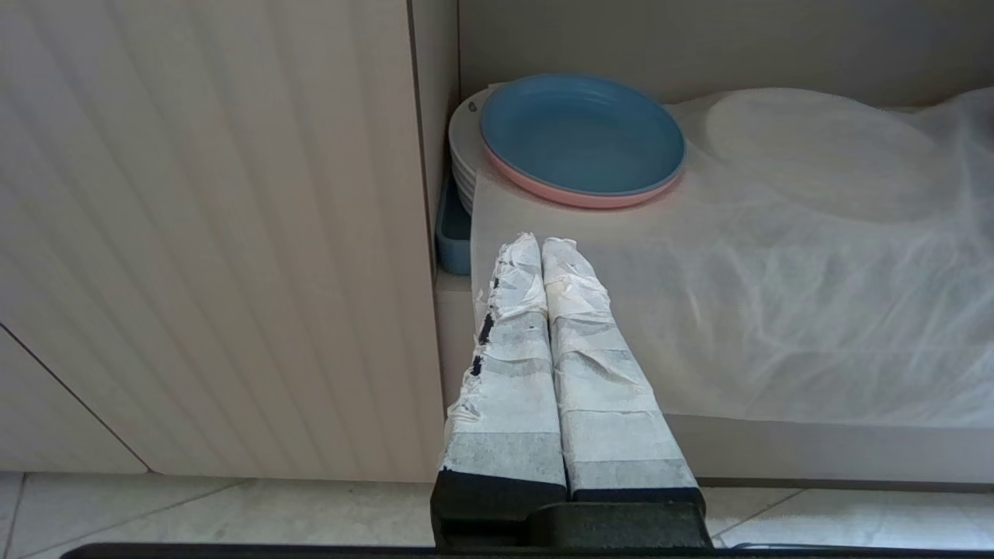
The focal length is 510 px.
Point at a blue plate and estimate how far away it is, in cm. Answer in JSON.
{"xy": [575, 129], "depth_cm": 50.4}
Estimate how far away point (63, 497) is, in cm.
65.6
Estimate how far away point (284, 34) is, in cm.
27.2
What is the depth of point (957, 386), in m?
0.488
